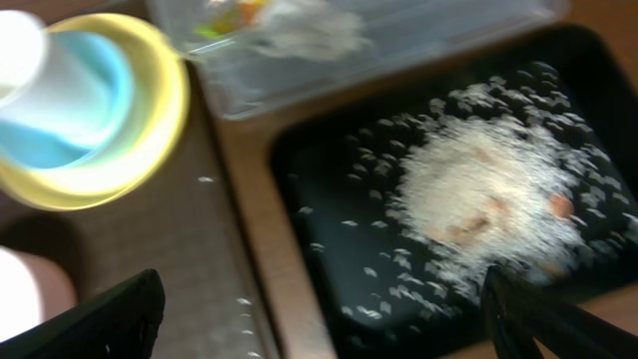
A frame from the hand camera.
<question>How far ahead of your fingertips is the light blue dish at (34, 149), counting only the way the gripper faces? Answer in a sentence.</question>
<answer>The along-axis distance from the fingertips to the light blue dish at (34, 149) works out to 173 mm.</answer>
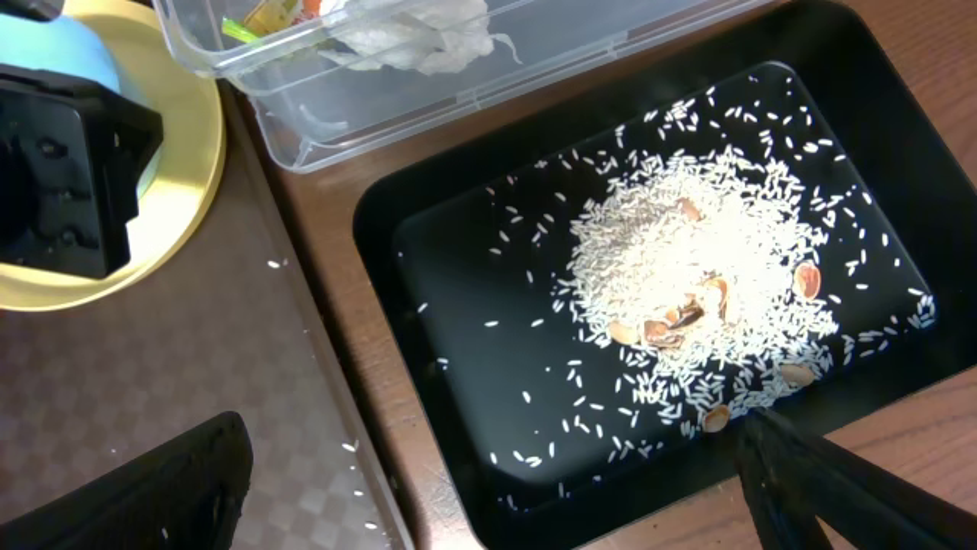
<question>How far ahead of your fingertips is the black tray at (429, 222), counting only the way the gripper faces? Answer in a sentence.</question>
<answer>The along-axis distance from the fingertips to the black tray at (429, 222) works out to 189 mm.</answer>
